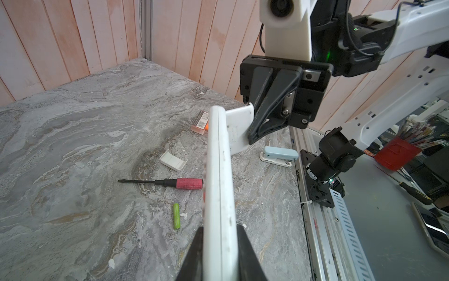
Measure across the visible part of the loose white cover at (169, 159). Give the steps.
True size ≈ 5.6 cm
Edges: (162, 155), (183, 168)
Size in pixels = √((183 - 162)² + (168 - 155)²) = 25 px
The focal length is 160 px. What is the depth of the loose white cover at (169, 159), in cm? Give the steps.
Distance from the camera = focal length · true size / size in pixels = 160 · 5.6 / 25 = 35.8 cm
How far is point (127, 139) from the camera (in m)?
0.372
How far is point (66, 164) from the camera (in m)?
0.293
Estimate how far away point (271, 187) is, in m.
0.411
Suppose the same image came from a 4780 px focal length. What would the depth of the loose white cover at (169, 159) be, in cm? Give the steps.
Distance from the camera = focal length · true size / size in pixels = 4780 · 5.6 / 25 = 1070.7 cm
